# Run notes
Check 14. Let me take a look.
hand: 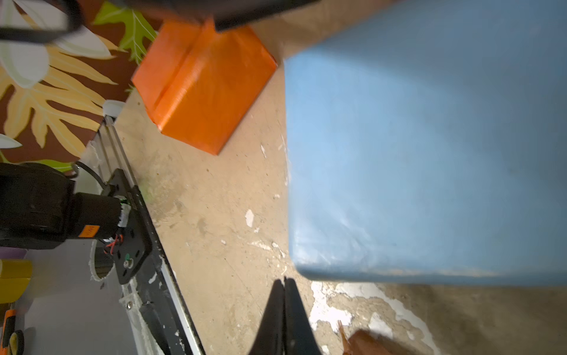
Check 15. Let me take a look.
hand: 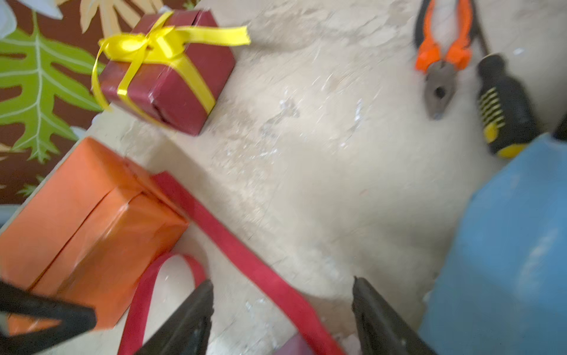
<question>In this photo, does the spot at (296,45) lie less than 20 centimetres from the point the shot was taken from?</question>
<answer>No</answer>
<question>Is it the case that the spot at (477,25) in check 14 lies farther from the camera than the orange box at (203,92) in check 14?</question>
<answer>No</answer>
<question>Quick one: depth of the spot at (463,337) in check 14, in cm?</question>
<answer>I'd say 12.0 centimetres.</answer>
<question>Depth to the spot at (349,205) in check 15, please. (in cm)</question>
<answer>Looks like 18.9 centimetres.</answer>
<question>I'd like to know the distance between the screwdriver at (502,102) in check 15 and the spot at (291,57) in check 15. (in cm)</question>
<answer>The distance is about 22.9 centimetres.</answer>
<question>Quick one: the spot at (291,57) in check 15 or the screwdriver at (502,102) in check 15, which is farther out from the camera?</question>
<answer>The spot at (291,57) in check 15, it's more distant.</answer>
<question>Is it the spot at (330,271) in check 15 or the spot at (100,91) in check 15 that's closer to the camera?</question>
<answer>The spot at (330,271) in check 15, I think.</answer>
